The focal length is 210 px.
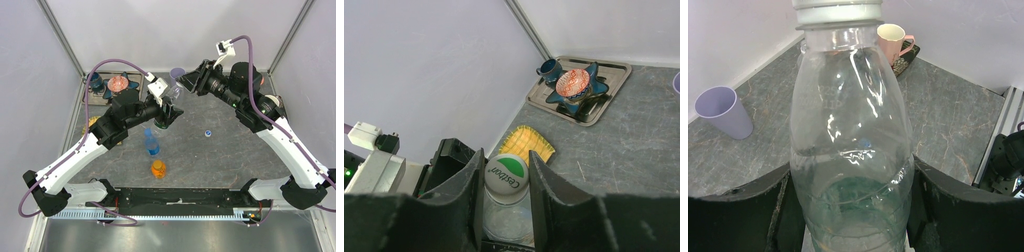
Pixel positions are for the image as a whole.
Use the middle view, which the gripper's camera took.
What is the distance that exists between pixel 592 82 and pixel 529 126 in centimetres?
27.6

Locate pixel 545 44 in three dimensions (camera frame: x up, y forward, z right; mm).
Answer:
(365, 908, 155)

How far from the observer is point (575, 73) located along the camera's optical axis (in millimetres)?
719

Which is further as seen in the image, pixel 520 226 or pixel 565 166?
pixel 565 166

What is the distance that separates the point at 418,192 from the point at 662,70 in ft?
2.314

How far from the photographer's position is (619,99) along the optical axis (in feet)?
2.075

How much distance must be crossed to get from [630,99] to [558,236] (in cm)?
65.5

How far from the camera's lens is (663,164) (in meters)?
0.480

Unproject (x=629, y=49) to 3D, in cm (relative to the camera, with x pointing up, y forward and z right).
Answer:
(25.0, 65.6, 38.2)

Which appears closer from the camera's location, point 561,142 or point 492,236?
point 492,236

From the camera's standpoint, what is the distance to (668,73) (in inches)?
22.83

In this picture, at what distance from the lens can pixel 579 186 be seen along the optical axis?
0.571 metres

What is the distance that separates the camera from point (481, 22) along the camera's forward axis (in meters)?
0.743

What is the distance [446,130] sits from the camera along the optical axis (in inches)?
30.86

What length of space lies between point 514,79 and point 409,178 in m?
0.770

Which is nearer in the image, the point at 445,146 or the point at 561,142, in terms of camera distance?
the point at 445,146

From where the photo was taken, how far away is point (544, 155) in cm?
66.7
